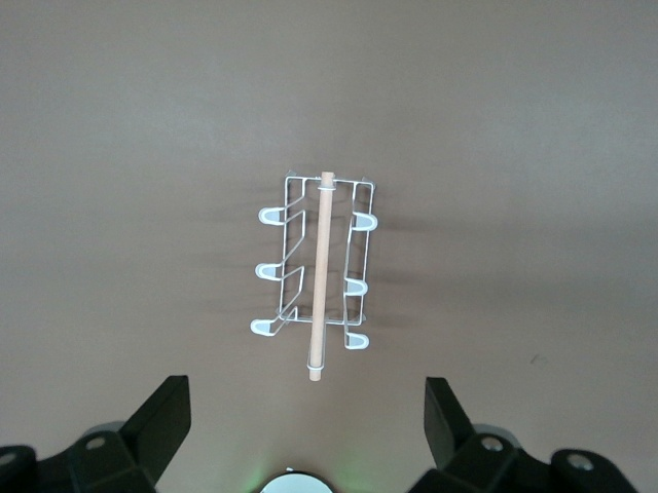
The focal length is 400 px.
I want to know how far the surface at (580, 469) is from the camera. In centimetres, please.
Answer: 9.3
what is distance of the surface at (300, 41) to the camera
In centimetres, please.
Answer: 56.6
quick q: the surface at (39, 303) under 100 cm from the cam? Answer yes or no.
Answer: yes
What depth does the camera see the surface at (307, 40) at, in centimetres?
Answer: 56.6
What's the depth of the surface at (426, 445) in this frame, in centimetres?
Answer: 69.7
